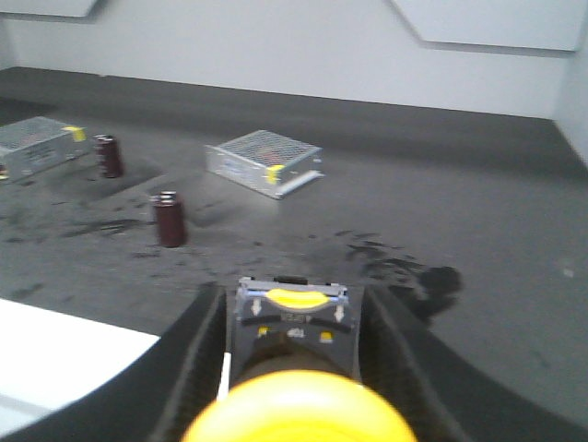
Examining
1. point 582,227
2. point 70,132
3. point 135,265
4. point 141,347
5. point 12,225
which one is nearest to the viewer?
point 141,347

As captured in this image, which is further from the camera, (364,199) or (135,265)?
(364,199)

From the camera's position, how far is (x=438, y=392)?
7.0cm

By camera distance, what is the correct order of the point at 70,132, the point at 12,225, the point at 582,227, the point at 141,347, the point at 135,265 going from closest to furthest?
the point at 141,347
the point at 135,265
the point at 12,225
the point at 582,227
the point at 70,132

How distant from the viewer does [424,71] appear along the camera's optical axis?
908mm

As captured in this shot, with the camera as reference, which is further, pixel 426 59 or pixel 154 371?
pixel 426 59

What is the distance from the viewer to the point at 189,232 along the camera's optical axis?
0.503m

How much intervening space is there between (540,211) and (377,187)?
19.8 cm

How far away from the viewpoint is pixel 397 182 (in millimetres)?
627

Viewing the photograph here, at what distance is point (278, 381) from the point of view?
76 millimetres

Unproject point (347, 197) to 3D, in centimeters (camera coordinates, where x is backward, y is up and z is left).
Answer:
(-58.5, 3.0, -6.9)

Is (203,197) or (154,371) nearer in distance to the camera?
(154,371)

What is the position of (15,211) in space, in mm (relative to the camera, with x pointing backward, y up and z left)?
(-529, 11, 320)

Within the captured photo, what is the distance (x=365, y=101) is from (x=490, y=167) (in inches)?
14.15

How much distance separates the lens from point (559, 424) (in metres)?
0.062

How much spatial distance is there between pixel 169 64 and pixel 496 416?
1097 millimetres

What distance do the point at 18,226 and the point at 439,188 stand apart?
508mm

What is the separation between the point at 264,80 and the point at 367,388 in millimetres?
992

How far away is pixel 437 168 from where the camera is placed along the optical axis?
26.52 inches

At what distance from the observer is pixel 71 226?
0.506 meters

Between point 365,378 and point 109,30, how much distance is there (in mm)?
1147

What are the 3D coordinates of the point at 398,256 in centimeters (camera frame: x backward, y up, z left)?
(-47.4, -3.7, -10.8)

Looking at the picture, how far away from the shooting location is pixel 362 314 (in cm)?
11.8
